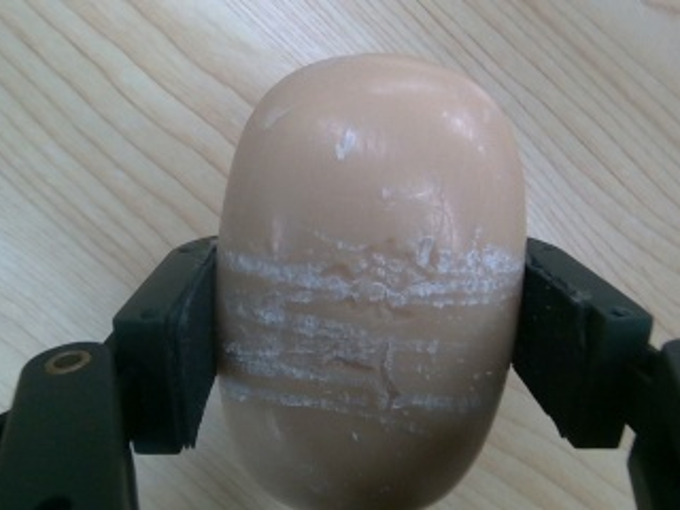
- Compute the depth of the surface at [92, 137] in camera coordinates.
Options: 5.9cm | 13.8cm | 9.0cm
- 13.8cm
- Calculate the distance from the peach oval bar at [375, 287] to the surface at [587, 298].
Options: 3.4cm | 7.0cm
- 3.4cm
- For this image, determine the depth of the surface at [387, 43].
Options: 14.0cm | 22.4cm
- 14.0cm
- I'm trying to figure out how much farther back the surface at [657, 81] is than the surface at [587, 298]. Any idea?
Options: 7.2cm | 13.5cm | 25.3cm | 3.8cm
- 7.2cm
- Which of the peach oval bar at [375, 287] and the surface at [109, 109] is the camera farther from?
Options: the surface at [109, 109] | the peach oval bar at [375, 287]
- the surface at [109, 109]
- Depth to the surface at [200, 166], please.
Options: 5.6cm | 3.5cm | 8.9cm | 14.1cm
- 14.1cm
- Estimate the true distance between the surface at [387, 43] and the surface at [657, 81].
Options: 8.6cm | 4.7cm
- 8.6cm
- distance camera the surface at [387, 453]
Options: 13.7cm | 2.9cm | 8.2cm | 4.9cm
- 8.2cm
